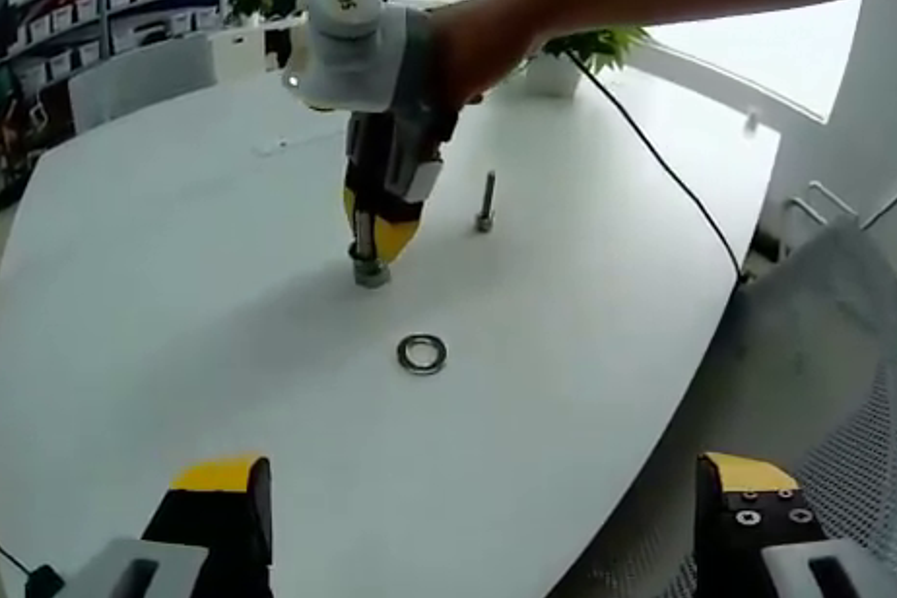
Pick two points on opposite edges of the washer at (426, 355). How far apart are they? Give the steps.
True size: about 3.4 cm
Edge pixels: (397, 355), (447, 355)
Apparent size = 447 - 397 = 50 px
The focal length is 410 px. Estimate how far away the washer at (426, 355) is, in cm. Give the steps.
Distance = focal length * true size / apparent size = 410 * 3.4 / 50 = 27.9 cm
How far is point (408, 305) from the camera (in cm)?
31.0
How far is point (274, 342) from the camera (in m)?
0.26
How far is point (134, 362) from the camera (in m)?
0.22
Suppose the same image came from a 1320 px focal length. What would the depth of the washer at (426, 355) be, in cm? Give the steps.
Distance = focal length * true size / apparent size = 1320 * 3.4 / 50 = 89.8 cm
